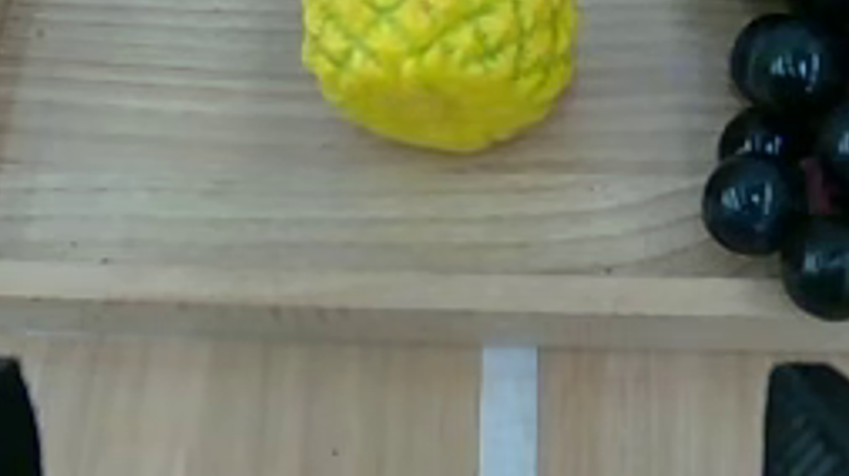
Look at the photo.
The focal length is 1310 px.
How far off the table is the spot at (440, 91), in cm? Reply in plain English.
Its height is 5.3 cm.
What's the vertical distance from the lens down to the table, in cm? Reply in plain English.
The camera is at 27.9 cm.
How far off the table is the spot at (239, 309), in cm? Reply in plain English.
It's 1.9 cm up.
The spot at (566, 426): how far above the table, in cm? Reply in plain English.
Its height is 0.0 cm.
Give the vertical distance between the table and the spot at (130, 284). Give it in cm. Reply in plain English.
Its height is 2.3 cm.
